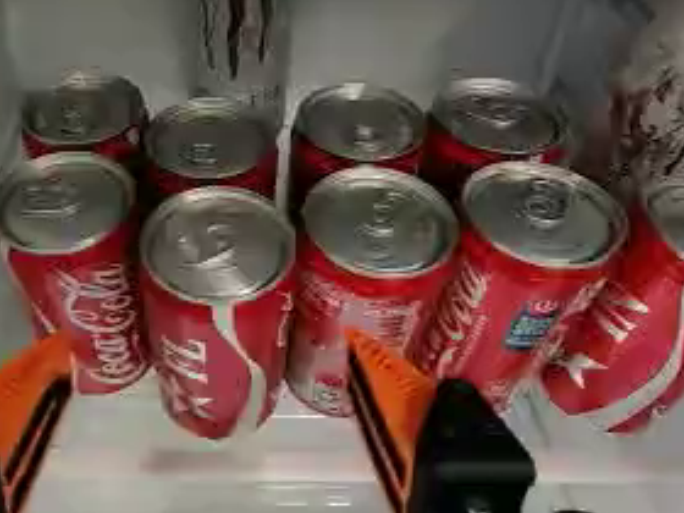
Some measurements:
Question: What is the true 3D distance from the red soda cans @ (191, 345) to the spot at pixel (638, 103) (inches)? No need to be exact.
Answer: 8 inches

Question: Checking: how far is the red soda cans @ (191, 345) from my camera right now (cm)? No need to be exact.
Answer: 19 centimeters

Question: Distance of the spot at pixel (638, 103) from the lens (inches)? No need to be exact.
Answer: 11 inches

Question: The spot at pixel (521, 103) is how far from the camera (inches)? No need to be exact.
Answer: 11 inches

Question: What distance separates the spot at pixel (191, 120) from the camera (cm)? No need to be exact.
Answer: 24 centimeters

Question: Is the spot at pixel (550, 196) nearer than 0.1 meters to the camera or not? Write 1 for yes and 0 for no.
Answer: 0

